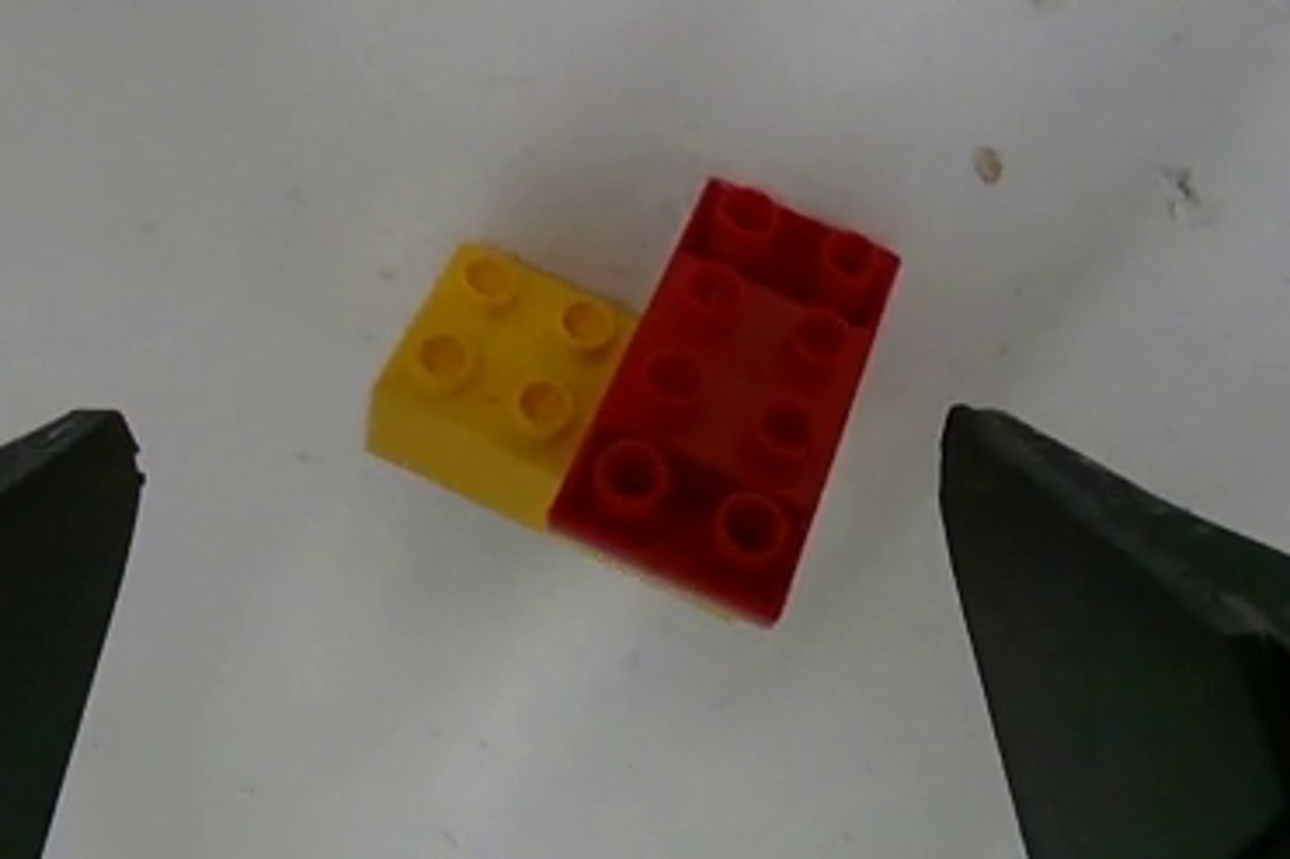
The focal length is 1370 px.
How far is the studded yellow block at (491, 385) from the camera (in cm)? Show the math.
Physical size ~ 3.5 cm
Edges: (447, 485), (541, 276)
Size in the image = sqrt((541 - 447)**2 + (485 - 276)**2) = 229 px
Depth = focal length * physical size / size in the image = 1370 * 3.5 / 229 = 20.9 cm
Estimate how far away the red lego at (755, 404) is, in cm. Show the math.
Physical size ~ 3.0 cm
Edges: (630, 346), (835, 442)
Size in the image = sqrt((835 - 630)**2 + (442 - 346)**2) = 226 px
Depth = focal length * physical size / size in the image = 1370 * 3.0 / 226 = 18.2 cm
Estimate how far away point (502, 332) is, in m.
0.206
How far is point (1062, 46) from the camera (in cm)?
18.7
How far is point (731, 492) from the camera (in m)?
0.176
